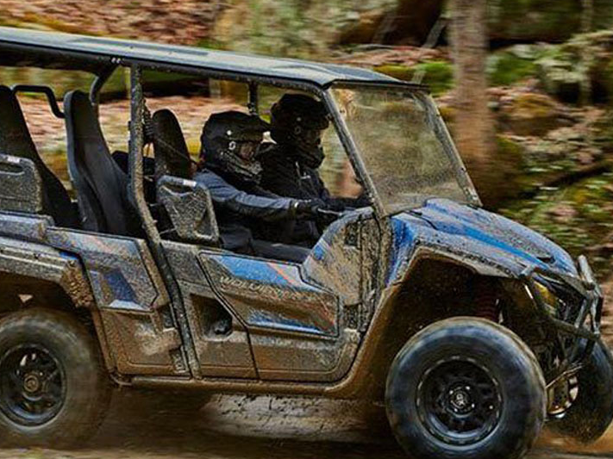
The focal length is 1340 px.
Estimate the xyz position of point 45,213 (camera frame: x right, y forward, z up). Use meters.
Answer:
(-1.37, 7.06, 0.08)

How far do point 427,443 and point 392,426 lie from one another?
0.19 metres

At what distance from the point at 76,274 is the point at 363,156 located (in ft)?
5.21

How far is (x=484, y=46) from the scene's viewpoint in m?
10.8

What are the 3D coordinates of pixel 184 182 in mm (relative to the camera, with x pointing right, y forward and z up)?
(-617, 6784, 239)

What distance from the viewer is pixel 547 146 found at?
38.1 ft

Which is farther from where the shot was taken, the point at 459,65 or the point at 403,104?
the point at 459,65

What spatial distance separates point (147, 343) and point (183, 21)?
10228 millimetres

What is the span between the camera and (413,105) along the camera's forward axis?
7.19m

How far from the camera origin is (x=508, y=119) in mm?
11977

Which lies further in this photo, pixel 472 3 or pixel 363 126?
pixel 472 3

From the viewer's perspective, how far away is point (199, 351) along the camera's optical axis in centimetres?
676

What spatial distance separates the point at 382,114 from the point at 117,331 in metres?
1.75

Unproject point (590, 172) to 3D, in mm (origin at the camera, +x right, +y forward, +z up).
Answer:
(2403, 11338, 482)

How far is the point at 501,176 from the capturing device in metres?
11.1

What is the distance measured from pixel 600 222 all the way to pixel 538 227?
50cm

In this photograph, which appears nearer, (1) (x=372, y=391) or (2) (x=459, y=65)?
(1) (x=372, y=391)

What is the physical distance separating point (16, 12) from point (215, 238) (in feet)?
29.6

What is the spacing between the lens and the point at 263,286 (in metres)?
6.57

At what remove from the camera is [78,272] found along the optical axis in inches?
269

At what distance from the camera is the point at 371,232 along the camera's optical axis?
646cm
